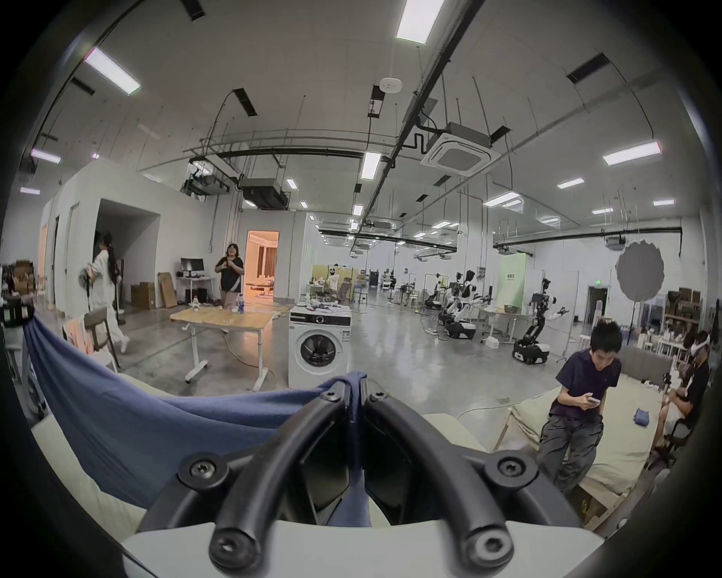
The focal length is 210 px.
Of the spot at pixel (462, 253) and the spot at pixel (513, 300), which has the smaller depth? The spot at pixel (513, 300).
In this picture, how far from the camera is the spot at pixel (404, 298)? 7.92 m.
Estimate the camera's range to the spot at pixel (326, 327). 1.94 m.
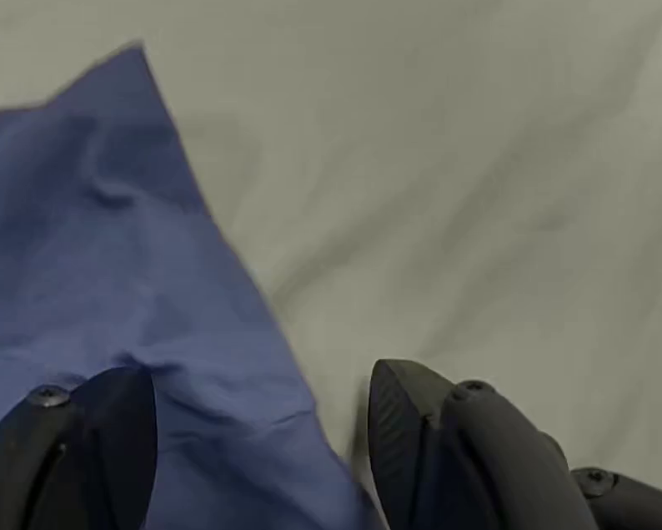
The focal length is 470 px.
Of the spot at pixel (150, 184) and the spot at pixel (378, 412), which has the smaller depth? The spot at pixel (378, 412).
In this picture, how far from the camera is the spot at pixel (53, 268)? 0.17 m.
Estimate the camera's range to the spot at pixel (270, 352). 0.17 m.
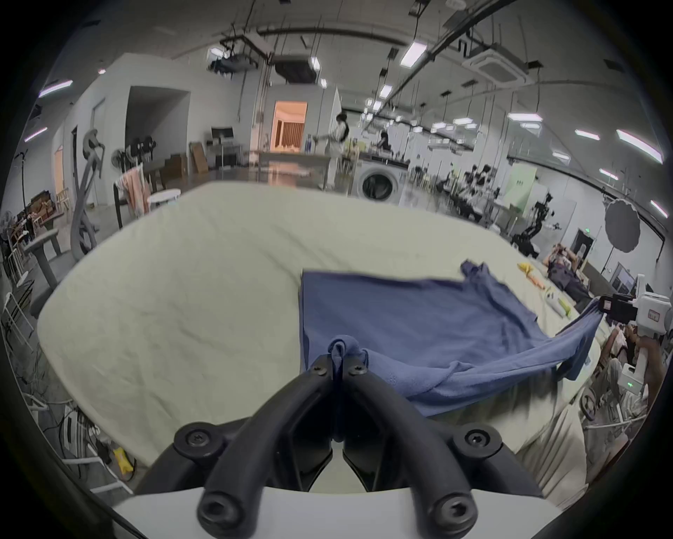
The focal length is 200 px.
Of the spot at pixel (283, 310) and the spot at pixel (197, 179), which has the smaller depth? The spot at pixel (283, 310).
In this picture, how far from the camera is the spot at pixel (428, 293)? 0.41 m.
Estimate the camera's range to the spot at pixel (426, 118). 5.92 m.
